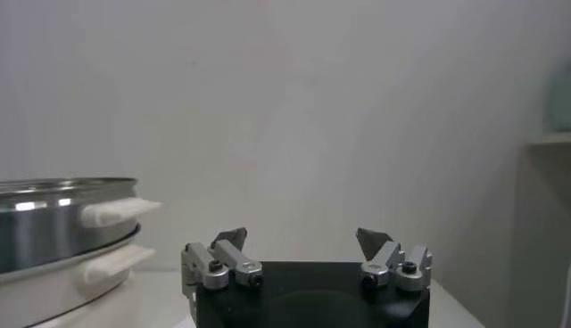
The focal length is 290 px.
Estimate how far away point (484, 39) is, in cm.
60.2
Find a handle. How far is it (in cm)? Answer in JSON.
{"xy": [103, 214], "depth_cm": 31.6}
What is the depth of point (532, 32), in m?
0.60
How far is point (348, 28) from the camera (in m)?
0.62
